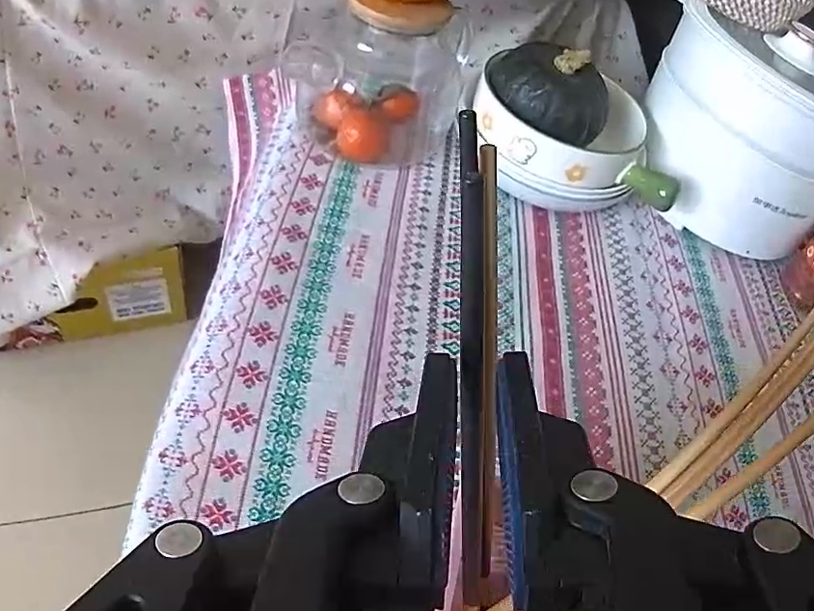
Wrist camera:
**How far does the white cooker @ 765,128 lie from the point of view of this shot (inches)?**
The white cooker @ 765,128 sits about 17.1 in away.

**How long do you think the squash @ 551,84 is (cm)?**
close to 10.3 cm

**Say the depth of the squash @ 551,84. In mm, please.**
About 452 mm.

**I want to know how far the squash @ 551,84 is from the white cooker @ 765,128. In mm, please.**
It comes to 178 mm.

